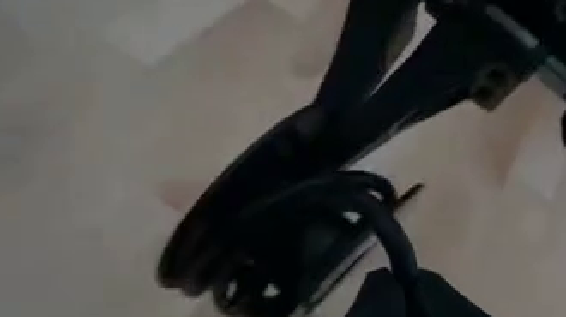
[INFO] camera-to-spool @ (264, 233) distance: 148mm.
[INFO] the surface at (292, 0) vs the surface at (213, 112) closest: The surface at (213, 112).
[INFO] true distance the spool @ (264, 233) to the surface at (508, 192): 337mm.
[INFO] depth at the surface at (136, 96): 374mm.
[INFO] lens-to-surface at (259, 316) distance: 154mm.
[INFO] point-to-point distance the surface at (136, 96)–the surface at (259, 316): 250mm.
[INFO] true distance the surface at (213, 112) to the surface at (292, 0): 153mm.
